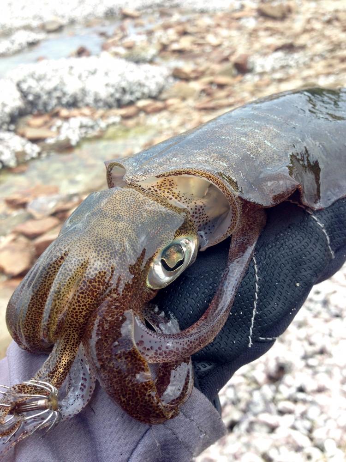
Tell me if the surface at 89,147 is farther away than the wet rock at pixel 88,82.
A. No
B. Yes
A
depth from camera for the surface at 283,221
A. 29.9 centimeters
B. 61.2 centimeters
B
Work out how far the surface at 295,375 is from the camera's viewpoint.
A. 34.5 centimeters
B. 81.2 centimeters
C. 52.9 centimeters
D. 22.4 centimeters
B
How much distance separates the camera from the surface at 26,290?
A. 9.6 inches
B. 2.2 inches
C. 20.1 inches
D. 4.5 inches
C
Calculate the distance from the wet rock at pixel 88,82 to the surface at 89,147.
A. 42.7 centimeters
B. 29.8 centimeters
A
